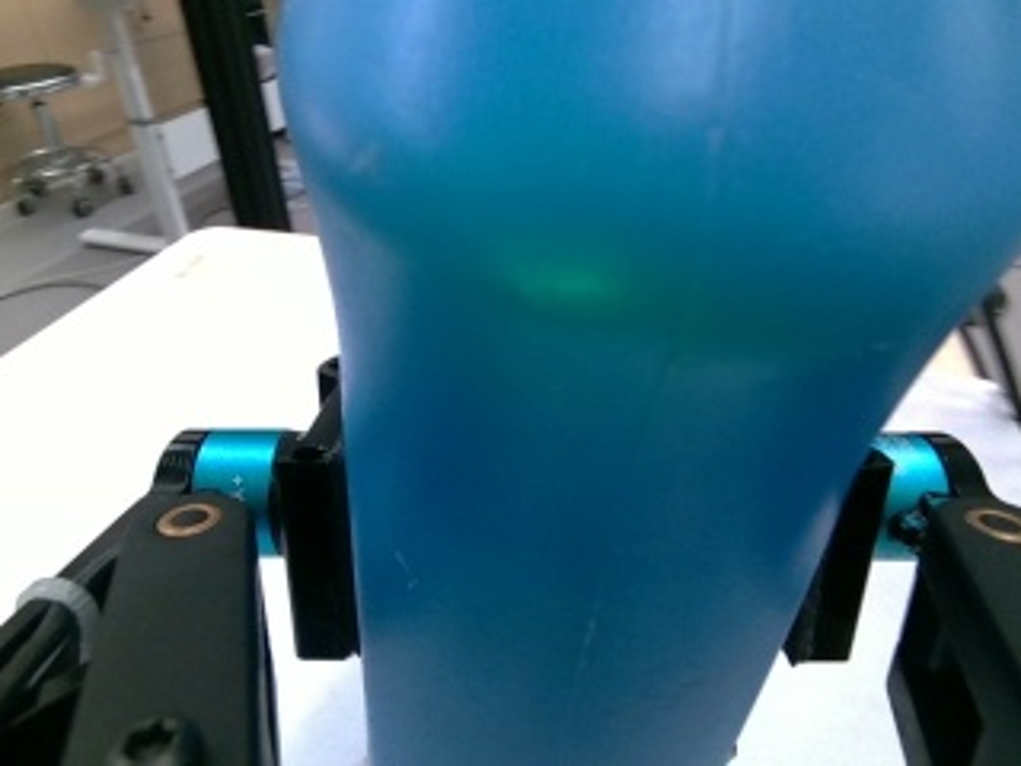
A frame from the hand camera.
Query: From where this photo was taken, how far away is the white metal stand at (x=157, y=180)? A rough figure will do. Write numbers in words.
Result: one thousand eight hundred ninety-four millimetres
